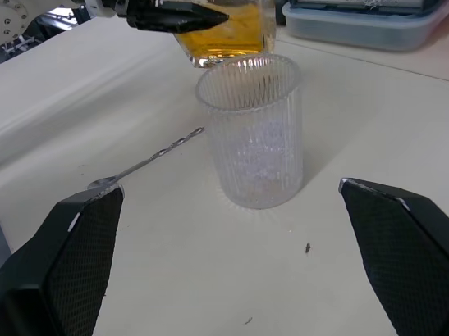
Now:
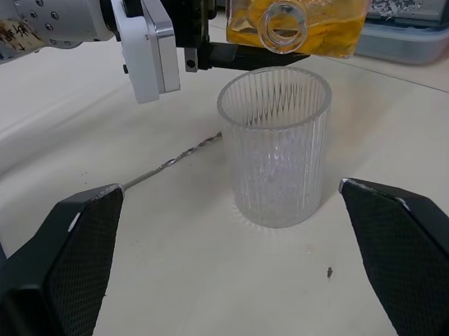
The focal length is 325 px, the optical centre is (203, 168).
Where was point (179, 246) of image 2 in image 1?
[168, 229]
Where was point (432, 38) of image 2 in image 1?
[414, 25]
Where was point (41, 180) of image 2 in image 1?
[41, 173]
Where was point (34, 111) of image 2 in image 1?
[34, 110]
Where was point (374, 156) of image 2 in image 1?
[356, 140]
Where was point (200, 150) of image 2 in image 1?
[190, 140]
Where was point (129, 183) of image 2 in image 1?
[123, 173]
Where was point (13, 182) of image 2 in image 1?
[15, 176]
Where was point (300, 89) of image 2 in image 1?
[277, 75]
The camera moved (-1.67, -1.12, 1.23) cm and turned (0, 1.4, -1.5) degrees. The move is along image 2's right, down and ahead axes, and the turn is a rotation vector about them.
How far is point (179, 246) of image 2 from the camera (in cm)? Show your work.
Match in image 1: (168, 229)
Lens distortion: small
Without the rotation = (168, 229) rotated by (0, -1.4, 1.5) degrees = (158, 228)
Shift in x = 158 - 179 = -21 px
Pixels from centre = 158 - 203 = -45 px
Depth = (focal length * move right - pixels from centre * move ahead) / shift = (325 * (-1.67) - (-45) * 1.23) / (-21) = (-542.75 - (-55.35)) / (-21) = -487.4 / (-21) = 23.2 cm
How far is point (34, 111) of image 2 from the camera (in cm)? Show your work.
Match in image 1: (34, 110)
Lens distortion: small
Without the rotation = (34, 110) rotated by (0, -1.4, 1.5) degrees = (25, 105)
Shift in x = 25 - 34 = -9 px, too small to triangulate
Depth by eye ~ 42.0 cm
